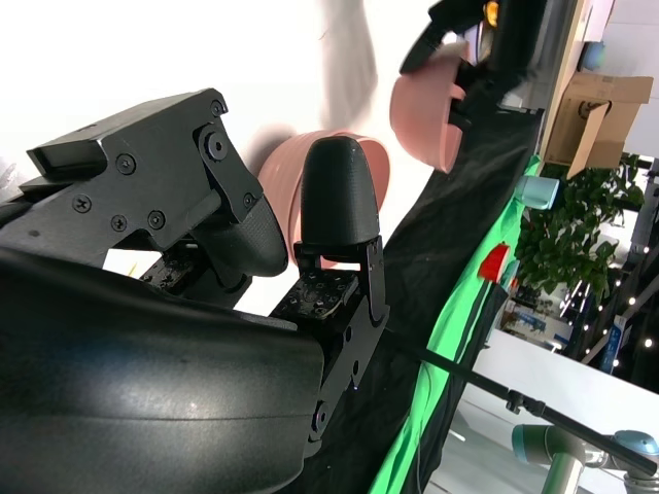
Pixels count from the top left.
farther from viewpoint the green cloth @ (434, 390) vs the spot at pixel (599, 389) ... the spot at pixel (599, 389)
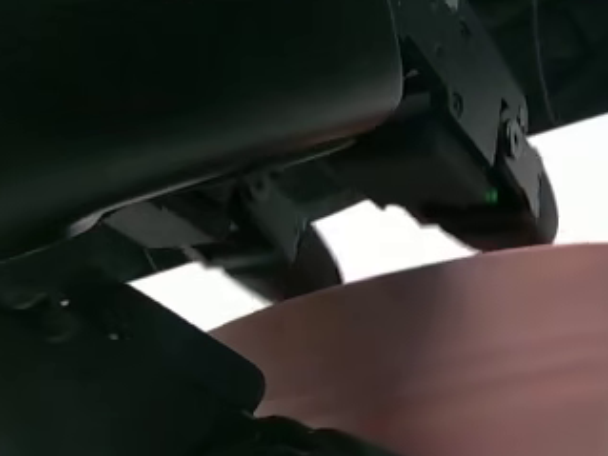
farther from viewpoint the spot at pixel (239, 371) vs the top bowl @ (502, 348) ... the top bowl @ (502, 348)
